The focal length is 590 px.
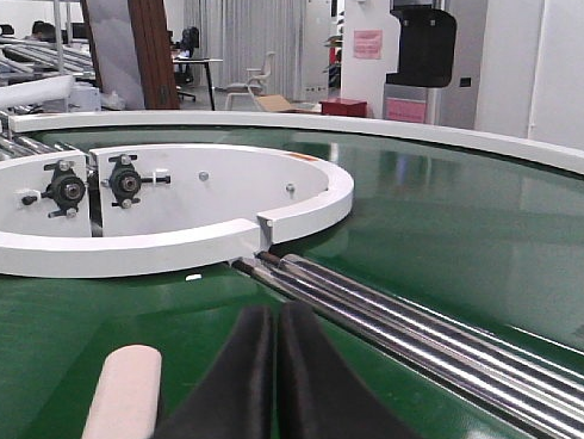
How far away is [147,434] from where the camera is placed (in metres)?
0.315

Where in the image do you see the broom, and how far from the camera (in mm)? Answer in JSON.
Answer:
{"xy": [115, 410], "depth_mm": 332}

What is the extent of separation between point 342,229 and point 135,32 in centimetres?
147.2

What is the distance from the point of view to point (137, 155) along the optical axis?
3.755ft

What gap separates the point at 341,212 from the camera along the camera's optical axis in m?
0.826

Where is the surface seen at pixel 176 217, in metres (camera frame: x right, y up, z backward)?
(-0.231, 0.004, -1.178)

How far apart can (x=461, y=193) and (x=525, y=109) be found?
280.1cm

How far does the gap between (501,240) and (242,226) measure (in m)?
0.348

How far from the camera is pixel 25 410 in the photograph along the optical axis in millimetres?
419

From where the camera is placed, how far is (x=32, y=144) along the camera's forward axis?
1.360 metres

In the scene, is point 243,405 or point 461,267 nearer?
point 243,405

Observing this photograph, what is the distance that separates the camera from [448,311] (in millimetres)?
588

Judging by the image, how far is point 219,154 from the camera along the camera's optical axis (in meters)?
1.164

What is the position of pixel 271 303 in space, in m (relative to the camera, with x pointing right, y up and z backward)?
(-0.021, -0.084, -0.588)

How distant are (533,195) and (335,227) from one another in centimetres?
39.7

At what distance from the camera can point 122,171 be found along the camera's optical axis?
1.120 meters

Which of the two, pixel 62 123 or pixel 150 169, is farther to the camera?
pixel 62 123

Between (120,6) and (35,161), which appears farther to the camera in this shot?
(120,6)
